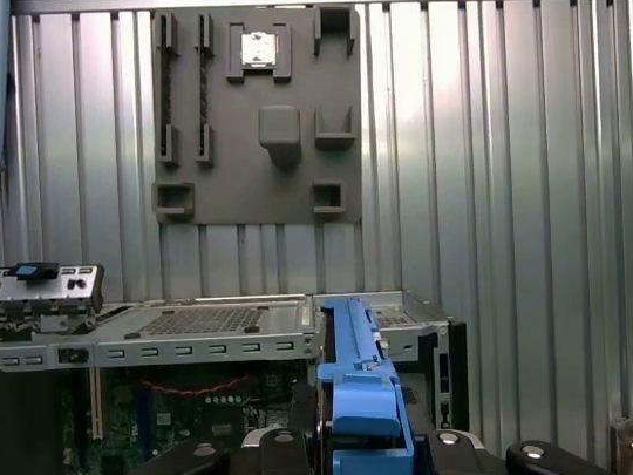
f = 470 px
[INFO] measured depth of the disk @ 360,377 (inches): 5.4
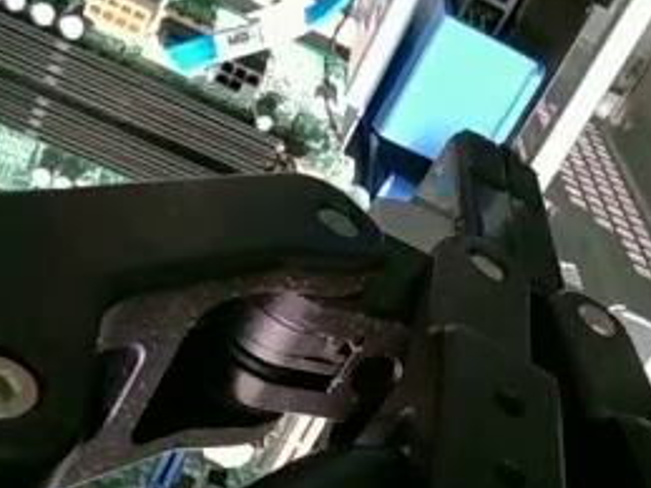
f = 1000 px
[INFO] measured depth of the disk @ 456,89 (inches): 7.3
